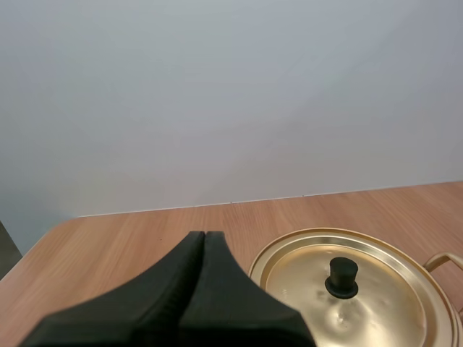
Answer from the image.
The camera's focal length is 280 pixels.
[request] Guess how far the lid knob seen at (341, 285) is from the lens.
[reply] about 22.8 centimeters
